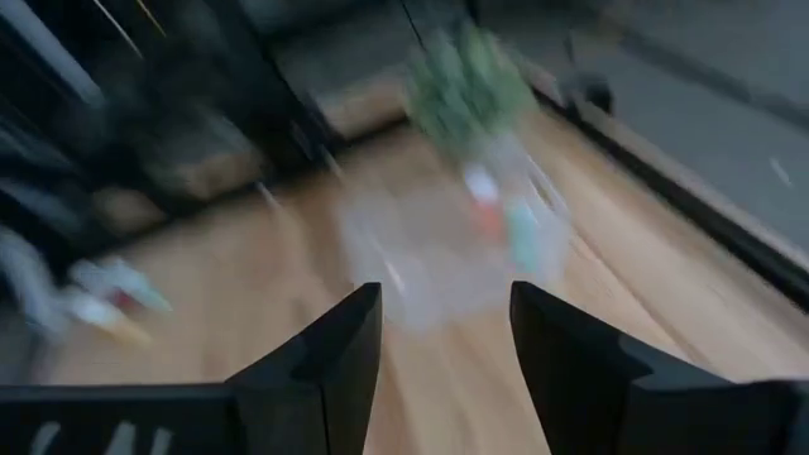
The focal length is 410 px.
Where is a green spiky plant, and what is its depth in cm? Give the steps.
Position in the image: (468, 89)
Edges: (418, 126), (505, 54)
Size in pixels = √((505 - 418)² + (126 - 54)²) = 113 px
Physical size ≈ 12.7 cm
Depth = focal length · physical size / size in pixels = 410 · 12.7 / 113 = 46.1 cm
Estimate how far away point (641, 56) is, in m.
2.105
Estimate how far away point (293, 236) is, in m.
0.540
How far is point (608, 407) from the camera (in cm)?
6.2
